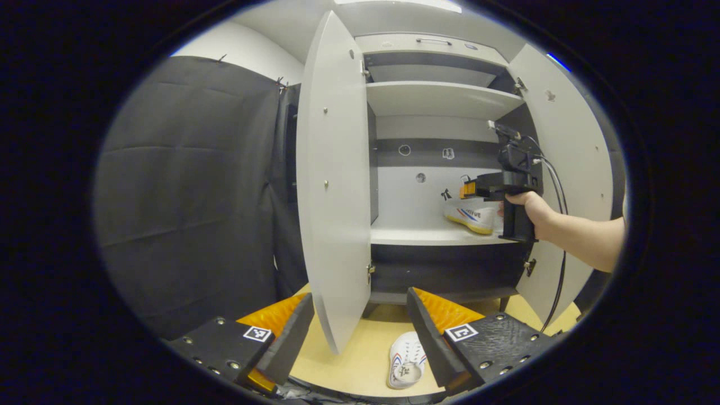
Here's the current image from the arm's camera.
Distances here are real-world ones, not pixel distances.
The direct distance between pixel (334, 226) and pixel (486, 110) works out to 606 millimeters.
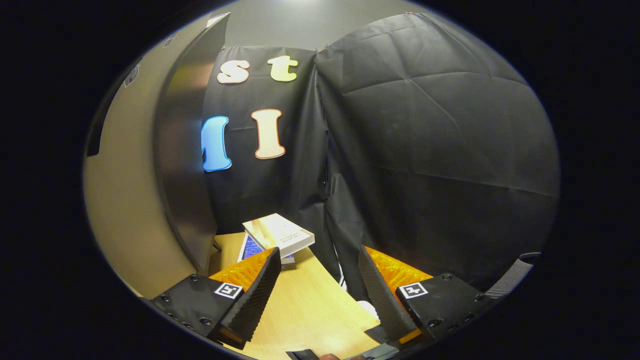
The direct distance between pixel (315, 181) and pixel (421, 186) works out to 592 millimeters.
